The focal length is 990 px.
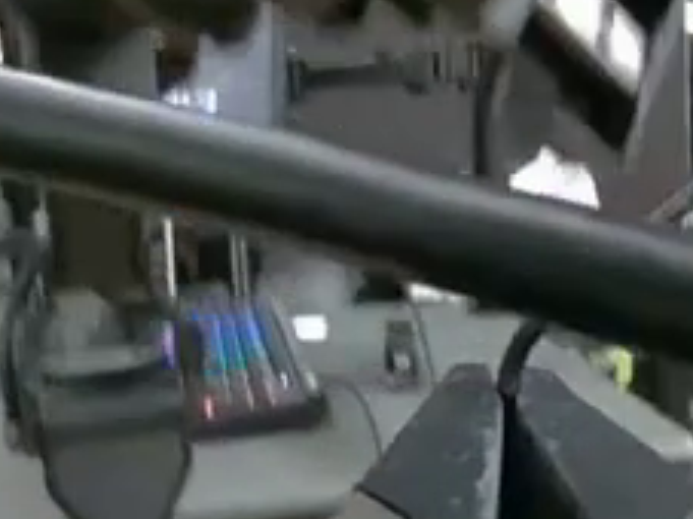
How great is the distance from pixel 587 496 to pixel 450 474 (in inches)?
0.42

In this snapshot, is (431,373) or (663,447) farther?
(431,373)

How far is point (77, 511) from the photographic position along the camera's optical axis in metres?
0.46

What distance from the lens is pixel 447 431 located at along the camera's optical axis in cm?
8.5

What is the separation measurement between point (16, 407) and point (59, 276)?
0.07 meters

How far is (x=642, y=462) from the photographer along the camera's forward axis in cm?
7.7

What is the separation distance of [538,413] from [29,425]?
40.7cm

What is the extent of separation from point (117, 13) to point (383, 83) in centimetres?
84.8

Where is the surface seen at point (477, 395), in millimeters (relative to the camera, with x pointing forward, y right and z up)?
(96, 13, -13)

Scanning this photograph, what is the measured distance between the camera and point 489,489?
2.99 inches

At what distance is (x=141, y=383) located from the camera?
463mm

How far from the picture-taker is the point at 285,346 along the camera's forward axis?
1080 mm

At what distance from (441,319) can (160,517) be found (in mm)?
834

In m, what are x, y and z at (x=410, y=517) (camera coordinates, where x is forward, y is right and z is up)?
(0.070, 0.005, -0.018)

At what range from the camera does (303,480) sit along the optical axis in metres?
0.81

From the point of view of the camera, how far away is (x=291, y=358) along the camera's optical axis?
1029 mm

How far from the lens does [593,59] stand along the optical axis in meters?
0.19

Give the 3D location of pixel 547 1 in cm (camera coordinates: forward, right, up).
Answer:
(18.6, 3.9, 5.0)

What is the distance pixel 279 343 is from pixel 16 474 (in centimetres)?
30.3
